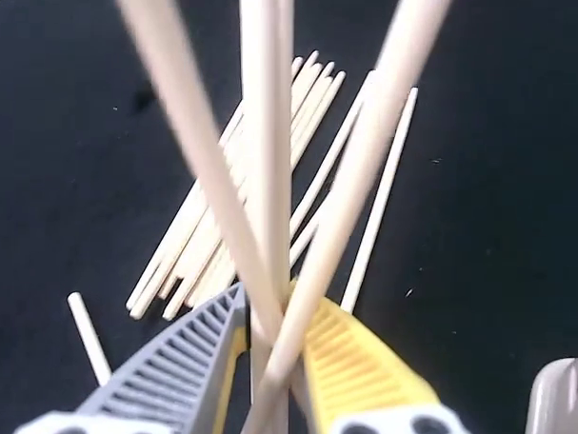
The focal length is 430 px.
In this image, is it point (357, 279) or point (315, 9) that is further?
point (315, 9)

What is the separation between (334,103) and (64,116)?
0.621 feet

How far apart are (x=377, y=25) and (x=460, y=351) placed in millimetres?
219

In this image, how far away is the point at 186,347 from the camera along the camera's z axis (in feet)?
0.314

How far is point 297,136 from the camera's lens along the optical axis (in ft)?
0.855

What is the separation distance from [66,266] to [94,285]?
0.024m

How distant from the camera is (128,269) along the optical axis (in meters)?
0.235

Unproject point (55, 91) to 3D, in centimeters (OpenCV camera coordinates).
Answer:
(-17.3, -9.3, 31.7)

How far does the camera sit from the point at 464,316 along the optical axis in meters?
0.191

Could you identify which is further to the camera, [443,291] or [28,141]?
[28,141]

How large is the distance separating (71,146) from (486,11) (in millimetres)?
287

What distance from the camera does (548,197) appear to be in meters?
0.213

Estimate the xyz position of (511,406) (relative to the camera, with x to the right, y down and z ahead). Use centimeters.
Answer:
(8.7, 7.4, 17.2)

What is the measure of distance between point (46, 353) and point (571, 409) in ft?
0.746

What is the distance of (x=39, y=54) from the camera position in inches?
13.53

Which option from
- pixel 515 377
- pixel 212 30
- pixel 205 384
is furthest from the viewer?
pixel 212 30

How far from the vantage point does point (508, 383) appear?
176mm

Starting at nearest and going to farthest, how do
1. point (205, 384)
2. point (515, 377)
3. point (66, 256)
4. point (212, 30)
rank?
point (205, 384), point (515, 377), point (66, 256), point (212, 30)

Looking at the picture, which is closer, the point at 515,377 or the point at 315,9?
the point at 515,377

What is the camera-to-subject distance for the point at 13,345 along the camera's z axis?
223 millimetres

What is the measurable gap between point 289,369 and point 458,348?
0.106m

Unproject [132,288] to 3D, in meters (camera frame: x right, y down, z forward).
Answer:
(-0.083, 0.038, 0.229)

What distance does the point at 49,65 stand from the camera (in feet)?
1.100
